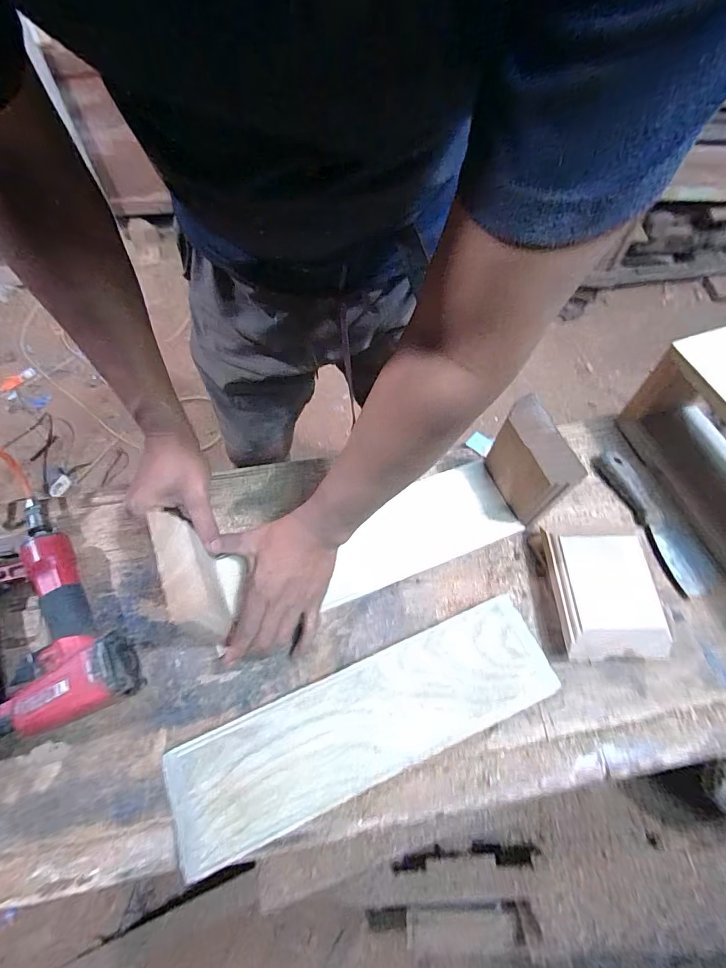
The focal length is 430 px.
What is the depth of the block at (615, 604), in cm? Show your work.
Edge pixels: (542, 531), (669, 655)
Physical size ≈ 19.7 cm
Apparent size = √((669 - 542)² + (655 - 531)²) = 177 px
Depth = focal length × physical size / apparent size = 430 × 19.7 / 177 = 47.9 cm
